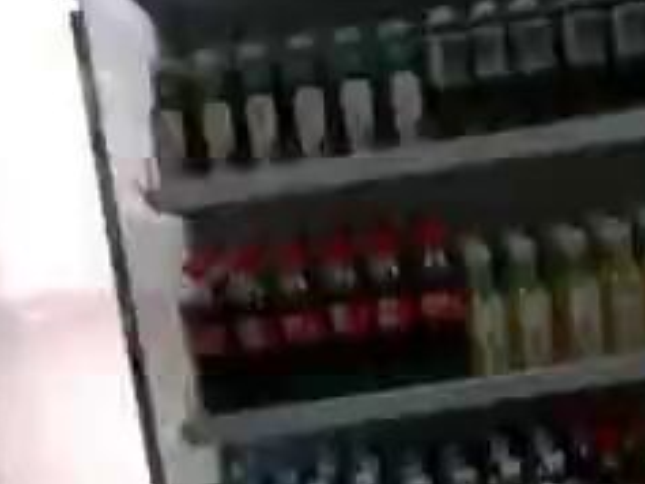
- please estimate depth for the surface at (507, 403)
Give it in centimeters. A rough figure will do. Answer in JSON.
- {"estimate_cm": 155}
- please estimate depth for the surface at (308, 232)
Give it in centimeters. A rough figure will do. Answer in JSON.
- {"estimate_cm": 160}
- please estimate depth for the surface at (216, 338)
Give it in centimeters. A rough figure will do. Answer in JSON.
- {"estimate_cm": 138}
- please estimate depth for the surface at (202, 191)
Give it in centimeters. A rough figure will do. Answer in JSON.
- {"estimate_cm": 137}
